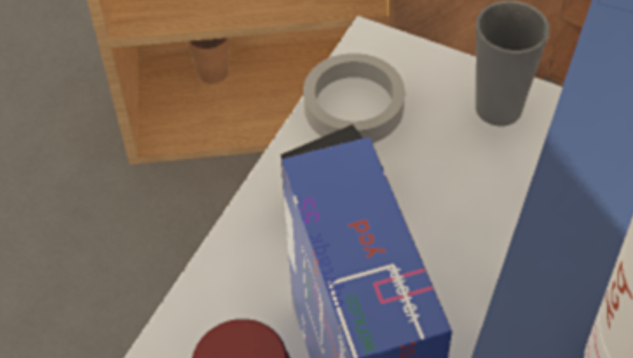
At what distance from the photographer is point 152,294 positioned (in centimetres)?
177.8

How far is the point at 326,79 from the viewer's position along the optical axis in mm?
1034

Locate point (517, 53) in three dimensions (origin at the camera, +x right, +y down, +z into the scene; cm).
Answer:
(17.6, -11.0, 90.8)

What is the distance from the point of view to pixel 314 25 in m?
1.696

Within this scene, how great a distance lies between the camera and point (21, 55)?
2.106 m

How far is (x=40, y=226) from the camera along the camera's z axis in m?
1.863

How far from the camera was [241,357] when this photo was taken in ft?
2.377

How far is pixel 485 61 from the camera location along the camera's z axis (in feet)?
3.075

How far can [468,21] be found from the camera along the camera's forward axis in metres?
1.715

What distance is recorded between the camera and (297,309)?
2.862 ft
